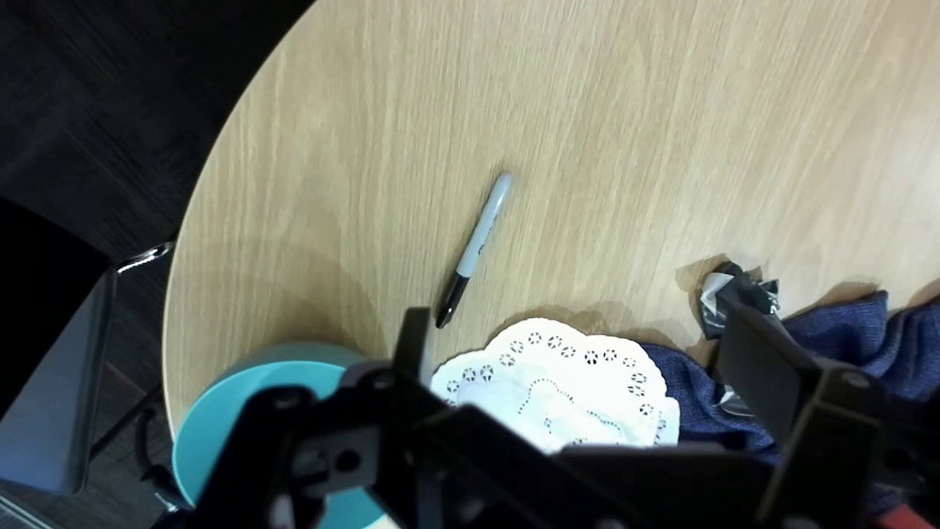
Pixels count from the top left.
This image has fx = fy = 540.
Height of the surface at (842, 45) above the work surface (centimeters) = 0
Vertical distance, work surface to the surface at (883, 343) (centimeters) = 2
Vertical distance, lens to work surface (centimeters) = 39
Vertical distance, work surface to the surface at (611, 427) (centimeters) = 2
